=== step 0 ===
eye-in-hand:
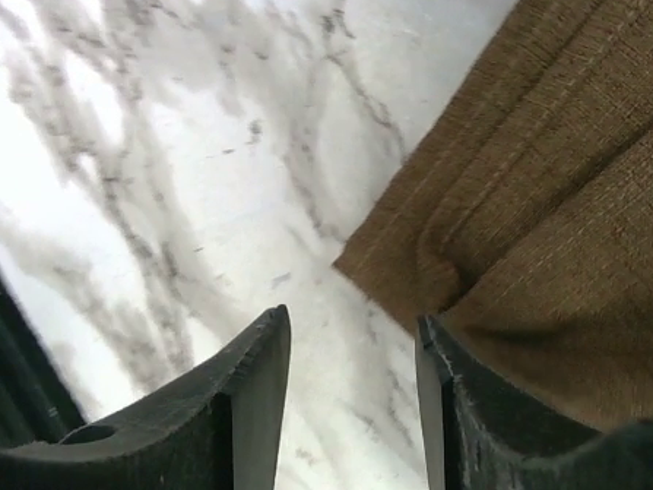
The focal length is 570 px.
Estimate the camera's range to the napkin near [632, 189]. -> Around 5.5 inches.
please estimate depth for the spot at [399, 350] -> Around 7.6 inches.
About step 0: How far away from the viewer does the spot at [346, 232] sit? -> Around 7.6 inches.
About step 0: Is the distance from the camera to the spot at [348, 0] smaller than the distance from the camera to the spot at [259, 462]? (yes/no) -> No.
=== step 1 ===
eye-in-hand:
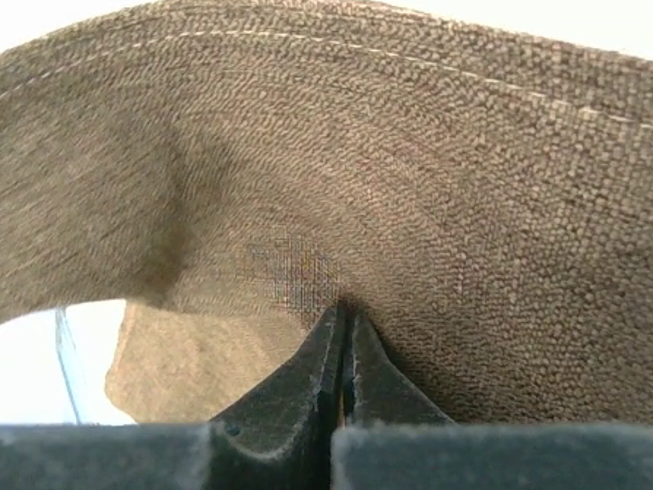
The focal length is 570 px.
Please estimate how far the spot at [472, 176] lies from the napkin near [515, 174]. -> Around 0.4 inches.
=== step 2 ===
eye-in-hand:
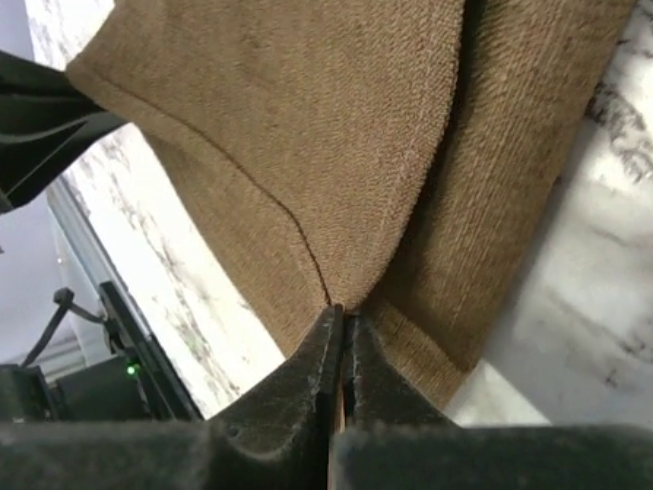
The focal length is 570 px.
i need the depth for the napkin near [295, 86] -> Around 6.5 inches.
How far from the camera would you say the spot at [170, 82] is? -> Around 8.5 inches.
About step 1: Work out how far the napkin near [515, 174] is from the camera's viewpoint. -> Around 3.5 inches.
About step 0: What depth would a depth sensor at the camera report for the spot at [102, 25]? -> Around 8.8 inches.
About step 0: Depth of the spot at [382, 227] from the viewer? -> Around 7.2 inches.
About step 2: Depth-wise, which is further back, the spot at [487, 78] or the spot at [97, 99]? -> The spot at [97, 99].
